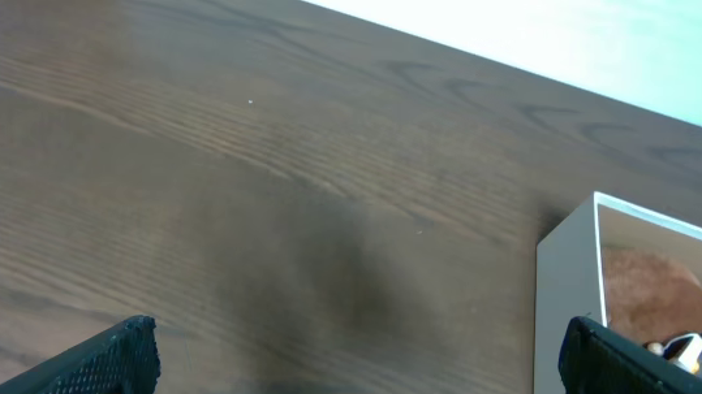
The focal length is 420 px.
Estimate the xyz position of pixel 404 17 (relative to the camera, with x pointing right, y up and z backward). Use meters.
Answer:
(0.082, 0.274, -0.638)

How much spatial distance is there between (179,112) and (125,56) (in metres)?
0.120

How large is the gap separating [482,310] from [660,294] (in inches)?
5.77

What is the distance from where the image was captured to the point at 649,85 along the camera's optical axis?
24.36 inches

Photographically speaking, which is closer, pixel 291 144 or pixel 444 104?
pixel 291 144

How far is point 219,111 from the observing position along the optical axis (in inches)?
19.34

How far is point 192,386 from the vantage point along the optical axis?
321 mm

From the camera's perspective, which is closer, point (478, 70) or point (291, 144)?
point (291, 144)

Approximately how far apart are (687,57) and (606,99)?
0.109 meters

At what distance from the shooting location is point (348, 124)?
1.696ft

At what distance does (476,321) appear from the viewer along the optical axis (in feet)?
1.287

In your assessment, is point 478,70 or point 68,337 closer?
point 68,337

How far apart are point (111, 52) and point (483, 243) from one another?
49.8 cm

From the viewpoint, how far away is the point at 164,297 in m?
0.356

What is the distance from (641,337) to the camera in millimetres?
364

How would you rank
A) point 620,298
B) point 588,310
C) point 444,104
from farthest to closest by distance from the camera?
point 444,104 > point 620,298 > point 588,310

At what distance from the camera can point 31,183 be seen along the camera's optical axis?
0.395m

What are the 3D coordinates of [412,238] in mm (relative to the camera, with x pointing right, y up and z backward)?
(63, -43, -435)

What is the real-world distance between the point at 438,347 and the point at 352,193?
17.7 cm

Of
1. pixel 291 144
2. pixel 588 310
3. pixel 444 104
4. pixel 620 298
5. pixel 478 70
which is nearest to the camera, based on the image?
pixel 588 310

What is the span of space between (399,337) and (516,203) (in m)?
0.222

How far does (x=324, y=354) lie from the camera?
13.85 inches

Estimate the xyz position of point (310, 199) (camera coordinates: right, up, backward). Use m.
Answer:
(-0.042, -0.002, -0.441)
